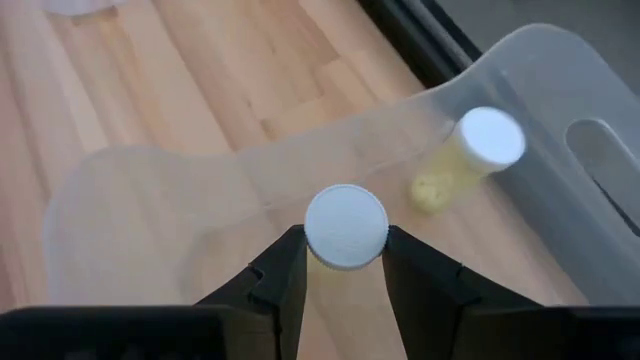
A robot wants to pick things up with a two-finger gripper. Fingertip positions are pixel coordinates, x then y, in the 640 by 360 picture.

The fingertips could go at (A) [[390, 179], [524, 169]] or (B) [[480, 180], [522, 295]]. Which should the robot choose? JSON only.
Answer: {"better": "A", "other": "finger_hits_object"}

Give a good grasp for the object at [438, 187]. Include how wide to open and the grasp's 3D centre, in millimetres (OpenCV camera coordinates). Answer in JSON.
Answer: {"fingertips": [[421, 128], [494, 204]], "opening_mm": 49, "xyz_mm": [67, -8, 155]}

